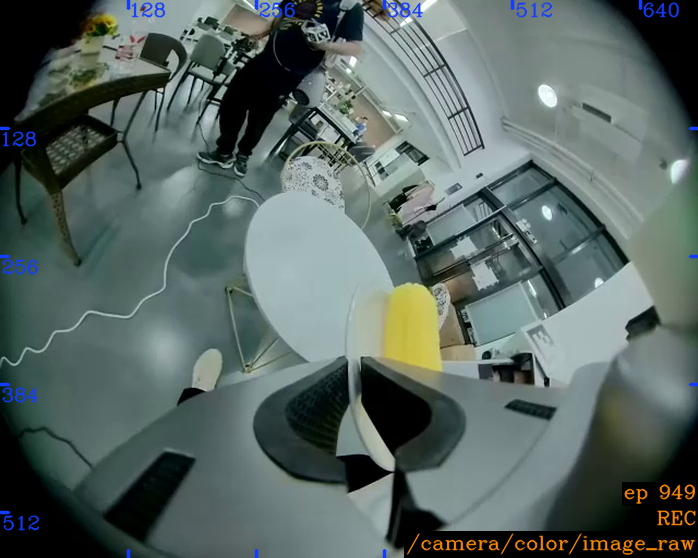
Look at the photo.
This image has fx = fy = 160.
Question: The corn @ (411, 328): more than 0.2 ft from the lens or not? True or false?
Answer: true

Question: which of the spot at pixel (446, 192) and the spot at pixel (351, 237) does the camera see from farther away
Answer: the spot at pixel (446, 192)

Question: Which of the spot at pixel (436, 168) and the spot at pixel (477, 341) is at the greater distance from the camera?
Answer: the spot at pixel (436, 168)

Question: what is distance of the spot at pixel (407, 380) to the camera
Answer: 0.2 ft

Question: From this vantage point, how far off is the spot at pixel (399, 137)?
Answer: 14.7 ft

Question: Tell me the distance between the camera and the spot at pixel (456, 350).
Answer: 6.4 ft

